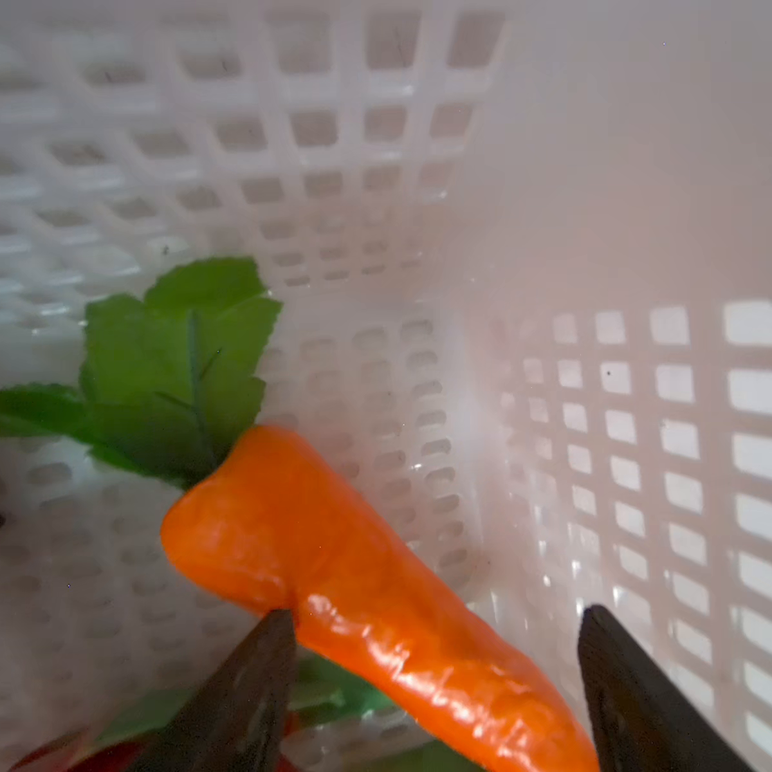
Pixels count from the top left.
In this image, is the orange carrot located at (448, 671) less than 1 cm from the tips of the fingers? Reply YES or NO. NO
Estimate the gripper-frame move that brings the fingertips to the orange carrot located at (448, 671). right: 0.4 cm, down: 2.2 cm, forward: 0.5 cm
